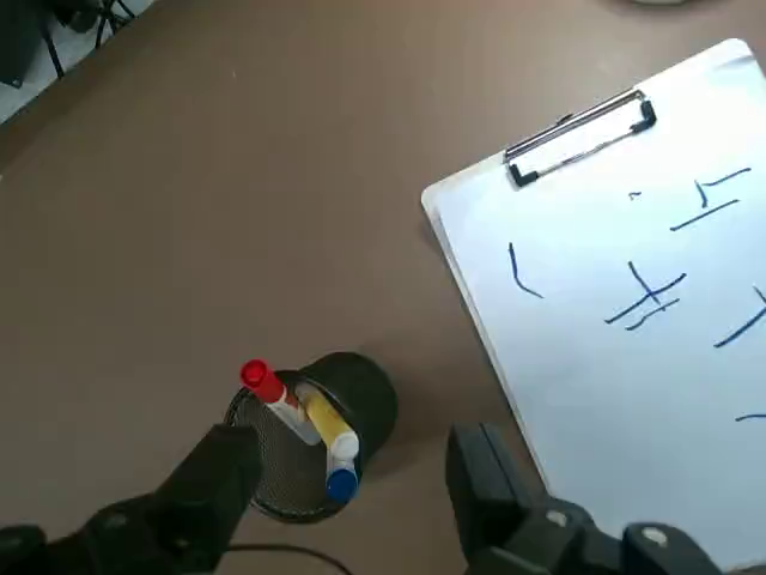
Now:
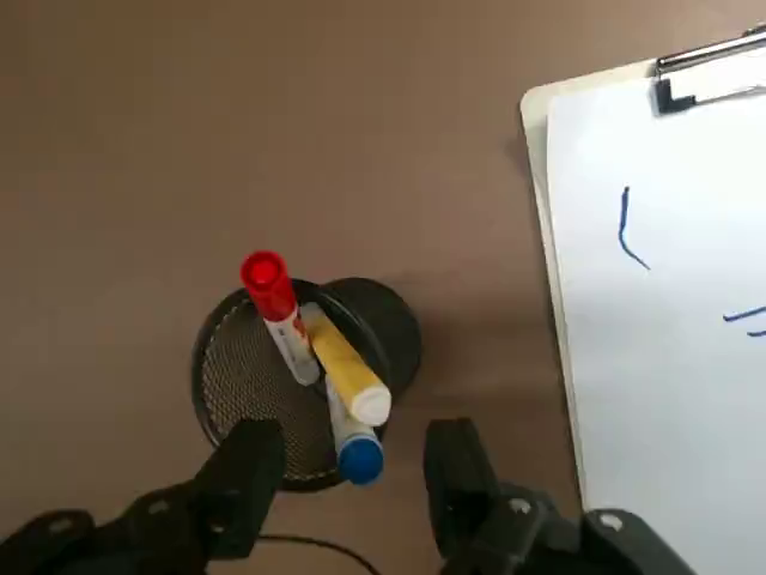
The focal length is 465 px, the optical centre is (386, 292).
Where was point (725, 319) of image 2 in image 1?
[606, 322]
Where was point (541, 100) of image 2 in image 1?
[434, 195]
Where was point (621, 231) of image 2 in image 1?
[516, 275]
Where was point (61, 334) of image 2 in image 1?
[117, 451]
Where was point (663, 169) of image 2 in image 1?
[531, 224]
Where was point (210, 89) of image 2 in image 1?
[197, 238]
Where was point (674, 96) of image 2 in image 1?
[522, 174]
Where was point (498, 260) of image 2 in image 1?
[434, 316]
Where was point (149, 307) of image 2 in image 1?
[182, 413]
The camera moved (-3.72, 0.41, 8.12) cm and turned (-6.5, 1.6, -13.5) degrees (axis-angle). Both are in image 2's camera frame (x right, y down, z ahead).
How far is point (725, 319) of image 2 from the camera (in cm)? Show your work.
Match in image 1: (606, 322)
Lens distortion: small
With the camera's turn undone = (606, 322) rotated by (6.5, -1.6, 13.5) degrees = (582, 318)
Parallax in x = 582 − 725 = -143 px
Pixels from centre = 582 − 386 = 196 px
Depth = (focal length × move right − pixels from centre × move ahead) ÷ parallax = (465 × (-3.72) − 196 × 8.12) ÷ (-143) = (-1729.8 − 1591.52) ÷ (-143) = -3321.32 ÷ (-143) = 23.2 cm
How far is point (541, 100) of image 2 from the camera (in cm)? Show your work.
Match in image 1: (434, 195)
Lens distortion: small
With the camera's turn undone = (434, 195) rotated by (6.5, -1.6, 13.5) degrees = (450, 152)
Parallax in x = 450 − 541 = -91 px
Pixels from centre = 450 − 386 = 64 px
Depth = (focal length × move right − pixels from centre × move ahead) ÷ parallax = (465 × (-3.72) − 64 × 8.12) ÷ (-91) = (-1729.8 − 519.68) ÷ (-91) = -2249.48 ÷ (-91) = 24.7 cm
